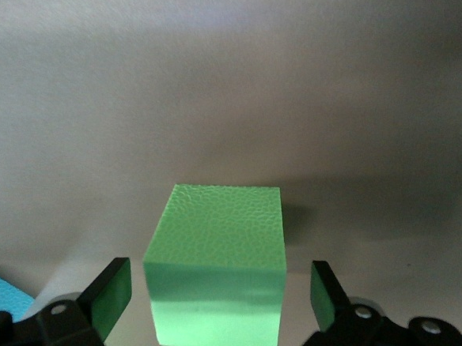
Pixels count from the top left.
(1) Is the green block located at (214, 261) at a distance of less than 6 cm from the tips of the gripper fingers?
a. Yes b. No
Solution: a
